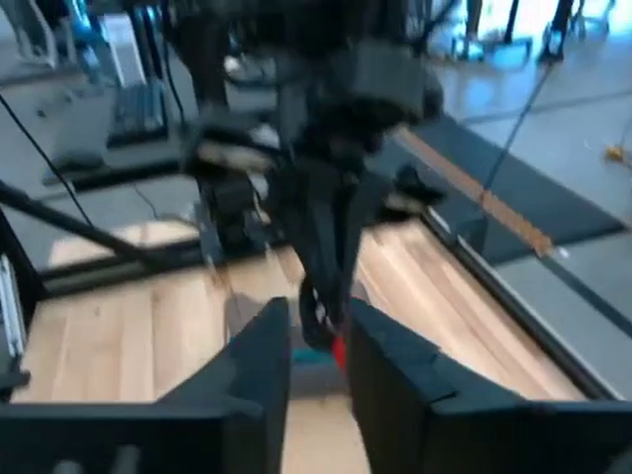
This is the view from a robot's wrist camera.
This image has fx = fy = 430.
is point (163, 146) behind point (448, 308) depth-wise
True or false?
true

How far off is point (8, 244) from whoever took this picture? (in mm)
624 mm

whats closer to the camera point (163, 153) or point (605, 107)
point (163, 153)

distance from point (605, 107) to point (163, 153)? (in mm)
3635 mm

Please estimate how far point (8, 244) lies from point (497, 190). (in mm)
2471 mm

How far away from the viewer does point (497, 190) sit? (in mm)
2560 mm

